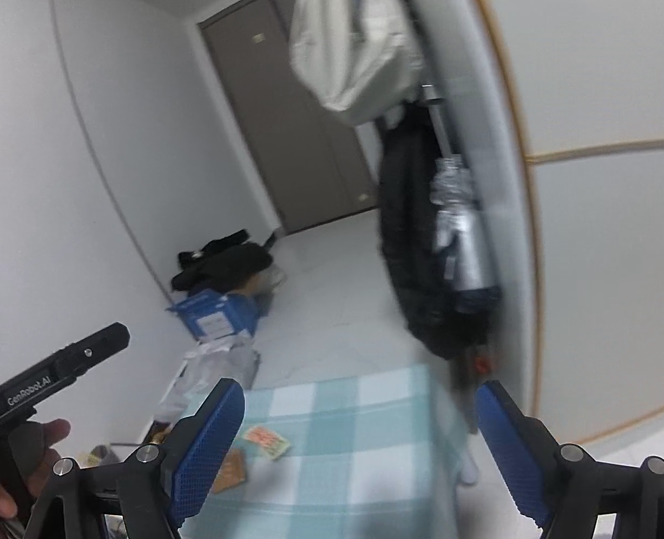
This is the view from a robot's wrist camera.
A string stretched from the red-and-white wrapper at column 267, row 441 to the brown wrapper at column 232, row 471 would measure 7.1 cm.
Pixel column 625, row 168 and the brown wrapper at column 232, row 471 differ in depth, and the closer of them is pixel column 625, row 168.
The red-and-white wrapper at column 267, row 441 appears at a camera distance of 41.4 cm.
